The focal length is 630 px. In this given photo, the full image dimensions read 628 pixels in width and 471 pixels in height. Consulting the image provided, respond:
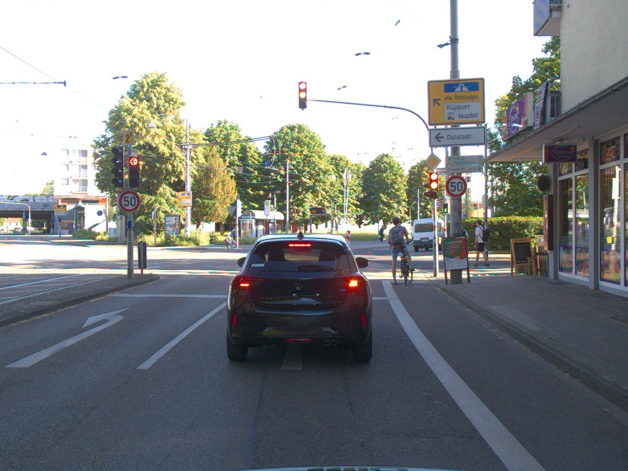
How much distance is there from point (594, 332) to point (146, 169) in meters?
56.1

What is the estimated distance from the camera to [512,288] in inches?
568

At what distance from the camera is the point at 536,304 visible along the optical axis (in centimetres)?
1150

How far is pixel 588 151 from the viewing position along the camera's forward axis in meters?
14.3

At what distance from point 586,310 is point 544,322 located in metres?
1.30

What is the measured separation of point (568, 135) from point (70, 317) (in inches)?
412

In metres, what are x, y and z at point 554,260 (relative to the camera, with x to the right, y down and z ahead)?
(6.39, 0.64, 16.72)

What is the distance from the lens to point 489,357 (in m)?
7.68

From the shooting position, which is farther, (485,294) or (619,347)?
(485,294)

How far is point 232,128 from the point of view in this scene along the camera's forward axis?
252 feet

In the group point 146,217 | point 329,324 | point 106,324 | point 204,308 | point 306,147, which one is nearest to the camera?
point 329,324

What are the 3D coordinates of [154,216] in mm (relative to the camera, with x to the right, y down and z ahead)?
(-14884, -1688, 59552)

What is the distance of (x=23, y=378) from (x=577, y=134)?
1151 cm

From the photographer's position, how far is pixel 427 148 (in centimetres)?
1759

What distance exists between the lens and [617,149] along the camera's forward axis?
12677 mm

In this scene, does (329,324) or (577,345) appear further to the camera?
(577,345)

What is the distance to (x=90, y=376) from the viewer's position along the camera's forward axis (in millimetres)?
6510

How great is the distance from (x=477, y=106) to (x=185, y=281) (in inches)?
371

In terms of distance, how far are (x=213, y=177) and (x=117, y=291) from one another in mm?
48315

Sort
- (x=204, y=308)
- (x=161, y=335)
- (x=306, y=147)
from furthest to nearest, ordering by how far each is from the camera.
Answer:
(x=306, y=147) → (x=204, y=308) → (x=161, y=335)

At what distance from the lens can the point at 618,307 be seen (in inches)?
414

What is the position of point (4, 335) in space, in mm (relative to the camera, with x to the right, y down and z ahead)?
(-4366, 1348, 9010)

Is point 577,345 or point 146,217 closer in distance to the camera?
point 577,345
